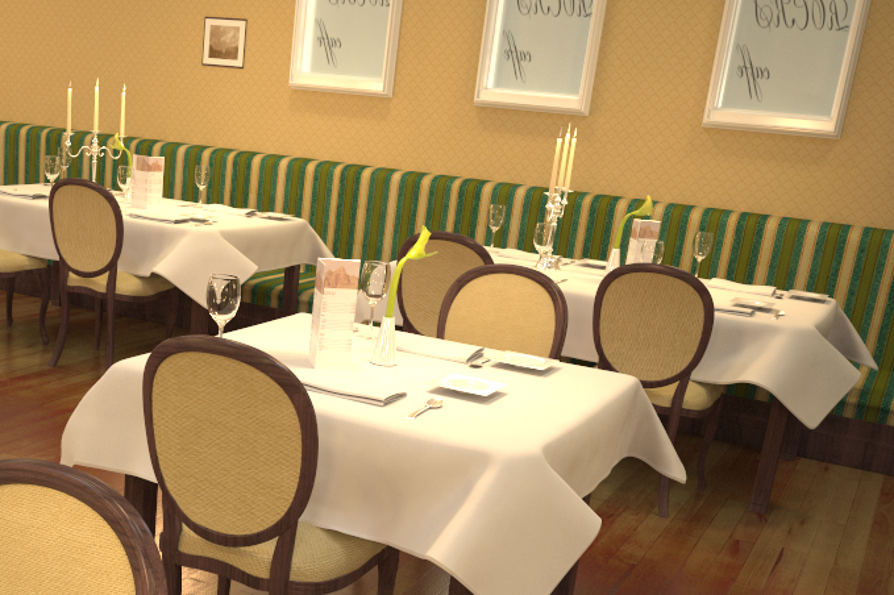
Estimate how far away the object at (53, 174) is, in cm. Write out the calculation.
Opposite edges: (52, 154), (52, 190)
Real size ~ 18.7 cm
Apparent size = 190 - 154 = 36 px
Focal length ~ 1170 px
Distance = focal length * real size / apparent size = 1170 * 18.7 / 36 = 607.8 cm
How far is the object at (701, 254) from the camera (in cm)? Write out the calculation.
Opposite edges: (706, 231), (695, 277)
Real size ~ 21.4 cm
Apparent size = sqrt((706 - 695)**2 + (277 - 231)**2) = 47 px
Distance = focal length * real size / apparent size = 1170 * 21.4 / 47 = 532.7 cm
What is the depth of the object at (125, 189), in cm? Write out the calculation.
Opposite edges: (124, 164), (123, 209)
Real size ~ 22.7 cm
Apparent size = sqrt((124 - 123)**2 + (209 - 164)**2) = 45 px
Distance = focal length * real size / apparent size = 1170 * 22.7 / 45 = 590.2 cm
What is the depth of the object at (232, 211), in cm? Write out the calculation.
Opposite edges: (200, 206), (257, 215)
Real size ~ 32.1 cm
Apparent size = sqrt((257 - 200)**2 + (215 - 206)**2) = 58 px
Distance = focal length * real size / apparent size = 1170 * 32.1 / 58 = 647.5 cm
